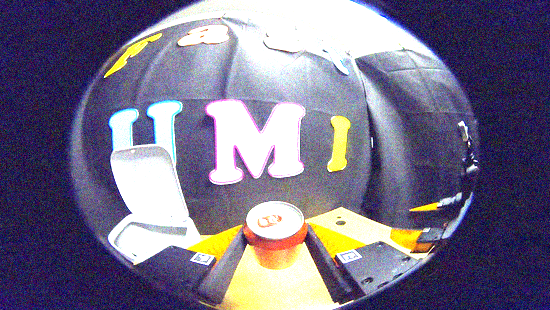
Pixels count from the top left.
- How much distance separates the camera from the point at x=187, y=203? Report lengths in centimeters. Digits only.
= 42.5
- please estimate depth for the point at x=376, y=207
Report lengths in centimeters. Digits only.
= 67.2
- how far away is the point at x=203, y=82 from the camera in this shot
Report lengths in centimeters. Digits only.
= 34.1
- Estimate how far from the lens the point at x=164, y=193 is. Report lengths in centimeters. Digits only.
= 21.5
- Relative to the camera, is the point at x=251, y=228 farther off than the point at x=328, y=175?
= No
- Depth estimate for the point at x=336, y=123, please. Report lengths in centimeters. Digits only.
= 56.3
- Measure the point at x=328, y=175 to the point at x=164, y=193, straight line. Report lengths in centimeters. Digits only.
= 64.8
